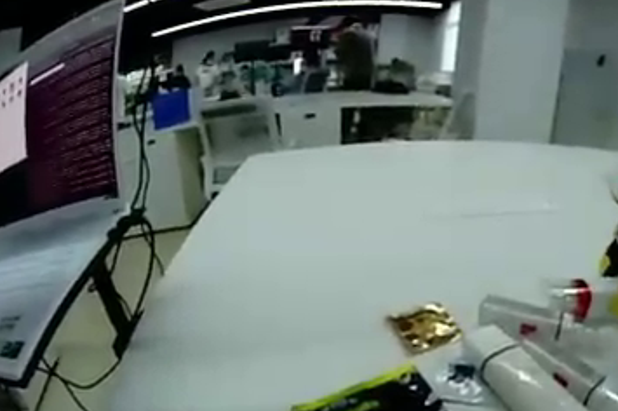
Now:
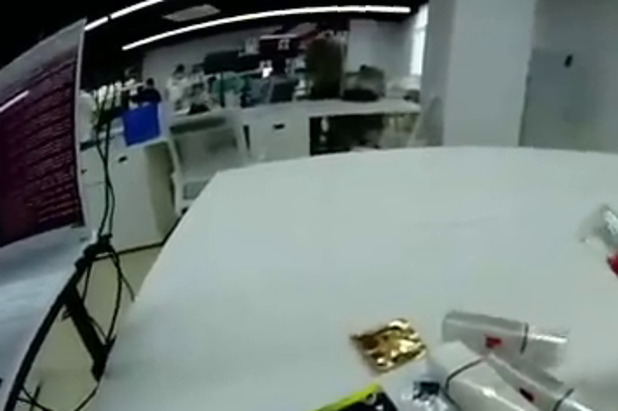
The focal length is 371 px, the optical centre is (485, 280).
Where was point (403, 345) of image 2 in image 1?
[438, 328]
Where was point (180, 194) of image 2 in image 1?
[210, 178]
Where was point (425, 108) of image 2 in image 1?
[458, 103]
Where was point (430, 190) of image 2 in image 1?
[464, 182]
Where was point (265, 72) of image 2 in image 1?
[296, 62]
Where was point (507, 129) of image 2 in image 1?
[539, 126]
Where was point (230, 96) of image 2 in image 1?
[261, 85]
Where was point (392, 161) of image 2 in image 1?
[424, 152]
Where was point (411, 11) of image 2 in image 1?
[443, 6]
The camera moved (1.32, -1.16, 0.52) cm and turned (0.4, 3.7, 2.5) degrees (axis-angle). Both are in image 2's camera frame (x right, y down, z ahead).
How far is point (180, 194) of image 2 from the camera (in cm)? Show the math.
Same point in image 1: (210, 178)
Lens distortion: too large to triangulate
Depth by eye ≈ 140.9 cm
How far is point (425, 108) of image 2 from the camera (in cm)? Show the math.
Same point in image 1: (458, 103)
Lens distortion: too large to triangulate
Depth by eye ≈ 176.3 cm
